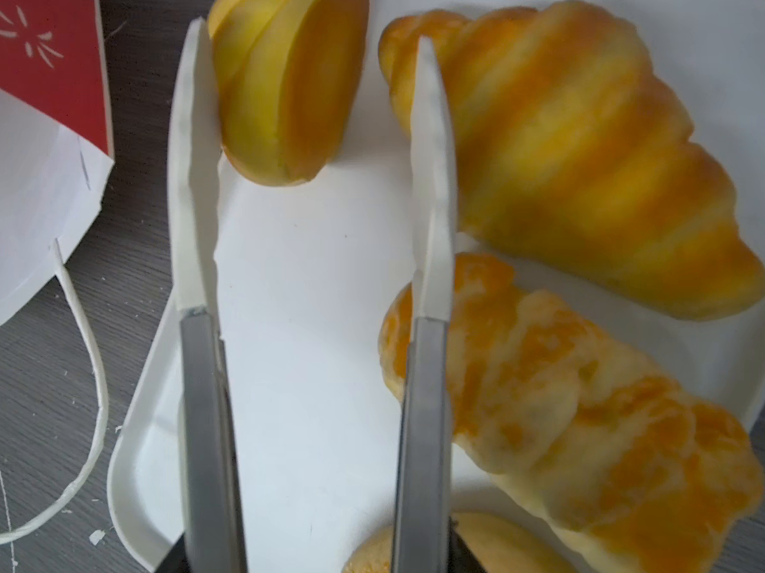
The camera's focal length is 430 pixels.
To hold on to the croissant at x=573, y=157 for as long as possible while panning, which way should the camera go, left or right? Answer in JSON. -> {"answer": "right"}
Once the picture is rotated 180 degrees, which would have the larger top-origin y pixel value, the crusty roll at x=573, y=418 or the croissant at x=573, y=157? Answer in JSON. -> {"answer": "the croissant"}
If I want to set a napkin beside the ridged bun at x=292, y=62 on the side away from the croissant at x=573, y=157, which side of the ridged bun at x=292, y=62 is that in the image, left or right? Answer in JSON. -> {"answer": "left"}
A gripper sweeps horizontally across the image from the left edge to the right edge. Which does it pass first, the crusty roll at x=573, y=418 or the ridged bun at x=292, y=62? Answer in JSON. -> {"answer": "the ridged bun"}
